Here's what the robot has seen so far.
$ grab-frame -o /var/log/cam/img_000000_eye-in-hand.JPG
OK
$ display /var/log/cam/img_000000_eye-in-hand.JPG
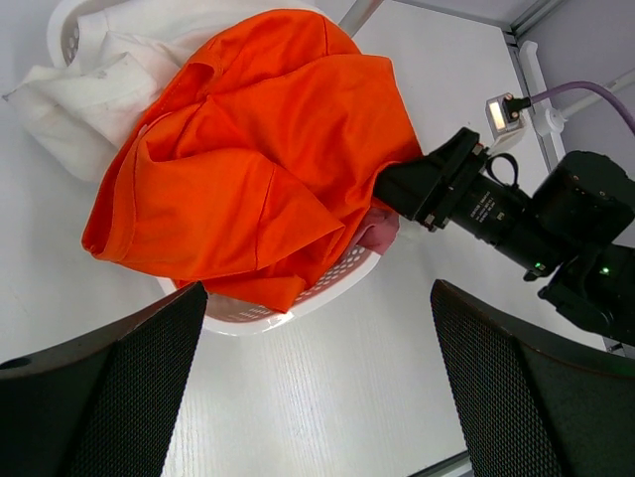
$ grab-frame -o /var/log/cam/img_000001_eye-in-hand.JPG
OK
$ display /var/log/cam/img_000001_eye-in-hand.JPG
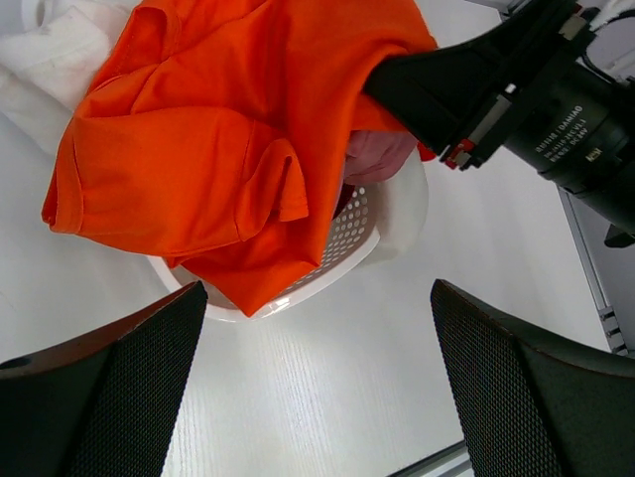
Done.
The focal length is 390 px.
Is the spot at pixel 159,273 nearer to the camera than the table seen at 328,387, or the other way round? The spot at pixel 159,273
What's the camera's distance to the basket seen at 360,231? 15.2 in
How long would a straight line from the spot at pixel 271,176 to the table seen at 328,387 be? 9.9 in
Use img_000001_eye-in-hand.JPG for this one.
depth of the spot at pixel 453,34 27.0 in
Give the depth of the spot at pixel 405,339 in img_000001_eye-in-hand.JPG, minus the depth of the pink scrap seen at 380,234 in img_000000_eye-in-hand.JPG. 3.3 in
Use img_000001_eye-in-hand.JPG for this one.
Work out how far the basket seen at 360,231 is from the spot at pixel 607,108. 8.8 in
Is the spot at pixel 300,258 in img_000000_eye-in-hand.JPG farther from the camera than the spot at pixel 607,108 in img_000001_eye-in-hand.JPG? Yes
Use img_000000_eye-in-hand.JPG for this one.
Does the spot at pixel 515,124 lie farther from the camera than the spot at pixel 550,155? No
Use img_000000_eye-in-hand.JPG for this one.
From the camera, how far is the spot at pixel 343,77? 14.1 in
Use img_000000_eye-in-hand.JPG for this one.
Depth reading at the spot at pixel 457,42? 28.1 in
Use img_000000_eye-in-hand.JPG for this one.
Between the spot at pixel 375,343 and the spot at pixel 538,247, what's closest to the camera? The spot at pixel 538,247
